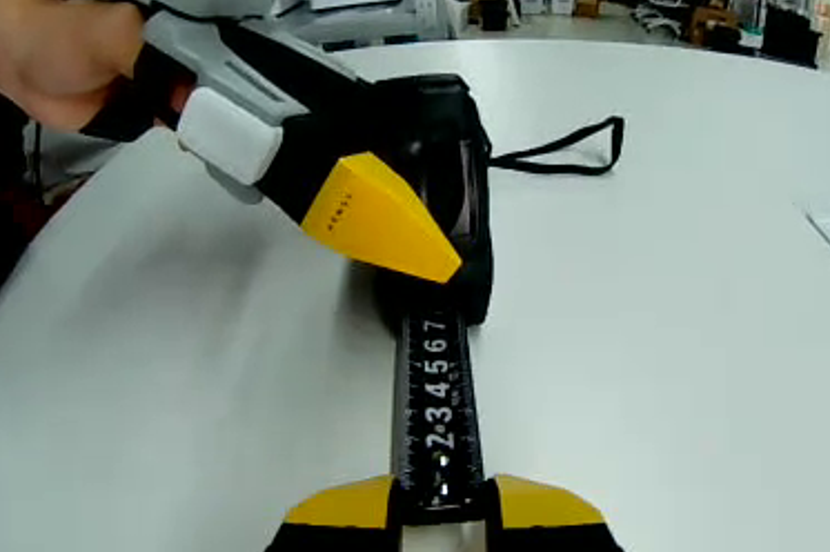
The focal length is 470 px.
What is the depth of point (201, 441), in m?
0.145
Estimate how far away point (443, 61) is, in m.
0.511
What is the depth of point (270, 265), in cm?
22.5
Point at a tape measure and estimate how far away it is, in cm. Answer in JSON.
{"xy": [437, 468], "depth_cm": 11.8}
